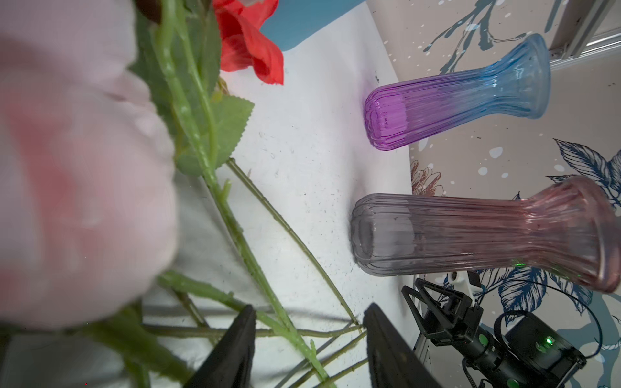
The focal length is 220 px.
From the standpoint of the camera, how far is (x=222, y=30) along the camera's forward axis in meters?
0.095

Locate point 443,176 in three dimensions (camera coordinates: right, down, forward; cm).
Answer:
(44.7, -3.9, 72.5)

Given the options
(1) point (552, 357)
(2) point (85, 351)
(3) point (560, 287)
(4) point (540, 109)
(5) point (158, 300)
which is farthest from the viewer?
(3) point (560, 287)

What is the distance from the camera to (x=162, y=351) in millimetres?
96

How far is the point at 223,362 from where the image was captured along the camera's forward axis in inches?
2.51

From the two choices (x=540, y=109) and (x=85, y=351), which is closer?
(x=85, y=351)

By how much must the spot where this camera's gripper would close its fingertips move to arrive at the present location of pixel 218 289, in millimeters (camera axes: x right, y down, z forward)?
(-51, 3, 30)

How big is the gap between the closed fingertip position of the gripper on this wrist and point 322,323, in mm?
136

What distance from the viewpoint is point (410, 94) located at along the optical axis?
34.0cm

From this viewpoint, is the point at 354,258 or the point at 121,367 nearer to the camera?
the point at 121,367

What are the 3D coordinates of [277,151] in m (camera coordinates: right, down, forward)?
(-0.026, -0.029, 0.180)

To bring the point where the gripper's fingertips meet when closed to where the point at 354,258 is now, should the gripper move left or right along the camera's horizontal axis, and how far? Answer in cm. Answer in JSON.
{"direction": "right", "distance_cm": 6.0}

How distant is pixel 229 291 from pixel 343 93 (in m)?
0.278

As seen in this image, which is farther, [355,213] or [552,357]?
[552,357]

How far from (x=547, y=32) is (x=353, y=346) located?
838mm

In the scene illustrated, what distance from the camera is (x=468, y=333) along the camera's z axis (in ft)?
1.137

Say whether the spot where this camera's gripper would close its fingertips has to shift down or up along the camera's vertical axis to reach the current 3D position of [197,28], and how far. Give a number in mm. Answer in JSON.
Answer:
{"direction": "up", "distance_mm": 107}

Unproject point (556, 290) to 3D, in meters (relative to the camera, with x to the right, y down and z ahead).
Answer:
(0.611, 0.234, 0.537)

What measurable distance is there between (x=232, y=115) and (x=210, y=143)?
0.072ft

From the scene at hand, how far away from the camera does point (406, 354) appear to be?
0.217 ft

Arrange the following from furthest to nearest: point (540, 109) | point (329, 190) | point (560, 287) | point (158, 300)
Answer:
point (560, 287), point (540, 109), point (329, 190), point (158, 300)

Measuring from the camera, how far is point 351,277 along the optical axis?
0.274 m

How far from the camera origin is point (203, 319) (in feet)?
0.381

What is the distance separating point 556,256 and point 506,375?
0.908 feet

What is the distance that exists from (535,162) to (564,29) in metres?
0.310

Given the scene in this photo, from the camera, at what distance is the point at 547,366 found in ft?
1.049

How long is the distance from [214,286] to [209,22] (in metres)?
0.120
